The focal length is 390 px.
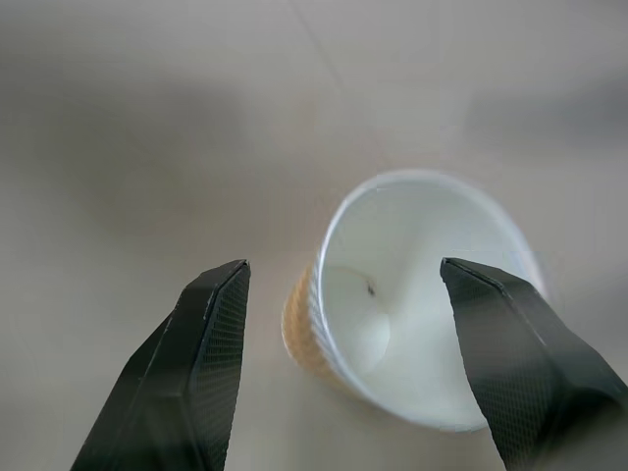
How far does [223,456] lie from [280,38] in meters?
0.24

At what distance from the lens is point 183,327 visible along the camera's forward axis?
67mm

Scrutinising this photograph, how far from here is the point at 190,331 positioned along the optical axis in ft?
0.22

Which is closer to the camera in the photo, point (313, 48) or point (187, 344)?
point (187, 344)

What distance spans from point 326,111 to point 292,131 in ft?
0.10

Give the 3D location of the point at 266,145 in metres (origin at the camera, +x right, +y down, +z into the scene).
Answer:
(-0.024, -0.051, 0.218)

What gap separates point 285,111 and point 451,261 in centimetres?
16.2

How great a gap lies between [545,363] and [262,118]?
0.640 feet

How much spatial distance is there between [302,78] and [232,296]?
19.6 cm

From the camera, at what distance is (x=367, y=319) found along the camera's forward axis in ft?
0.60

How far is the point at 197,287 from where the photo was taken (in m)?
0.08

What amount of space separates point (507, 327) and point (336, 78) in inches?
8.60

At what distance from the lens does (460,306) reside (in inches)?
3.57

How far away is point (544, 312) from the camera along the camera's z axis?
6.9 cm

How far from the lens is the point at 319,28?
0.859 ft

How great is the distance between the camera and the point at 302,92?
239 millimetres

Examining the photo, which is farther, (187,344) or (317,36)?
(317,36)

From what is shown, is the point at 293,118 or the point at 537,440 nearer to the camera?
the point at 537,440

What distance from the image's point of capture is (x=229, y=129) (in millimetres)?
213

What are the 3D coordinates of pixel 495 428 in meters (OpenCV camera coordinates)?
(0.036, 0.037, 0.074)

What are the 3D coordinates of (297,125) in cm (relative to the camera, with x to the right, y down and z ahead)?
(-0.7, -6.6, 23.0)
